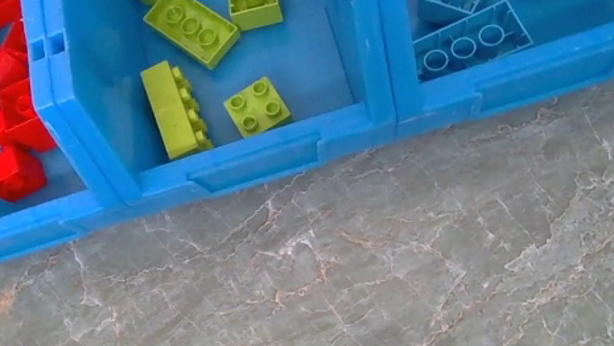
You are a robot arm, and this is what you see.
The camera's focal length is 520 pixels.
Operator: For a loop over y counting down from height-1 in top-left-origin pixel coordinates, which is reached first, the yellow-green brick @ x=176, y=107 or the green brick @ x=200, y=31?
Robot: the yellow-green brick
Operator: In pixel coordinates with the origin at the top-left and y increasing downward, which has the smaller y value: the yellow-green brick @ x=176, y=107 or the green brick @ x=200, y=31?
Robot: the green brick
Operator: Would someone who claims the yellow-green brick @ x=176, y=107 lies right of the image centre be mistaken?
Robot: yes
